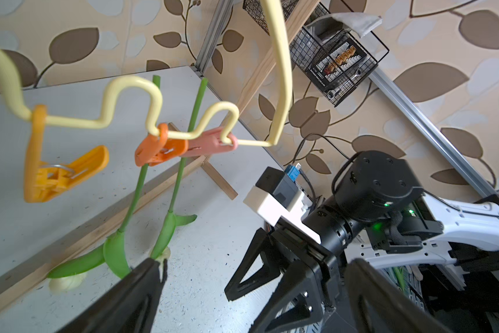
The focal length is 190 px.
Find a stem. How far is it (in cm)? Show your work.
Location: (53, 63)
Opposite edges: (33, 87), (52, 61)
Apparent size = √((52 - 33)² + (87 - 61)²) = 32 px
Actual size ≈ 7.2 cm
Depth = focal length × actual size / apparent size = 190 × 7.2 / 32 = 42.8 cm
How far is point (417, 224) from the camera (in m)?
0.25
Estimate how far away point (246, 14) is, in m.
0.68
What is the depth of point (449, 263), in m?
0.38
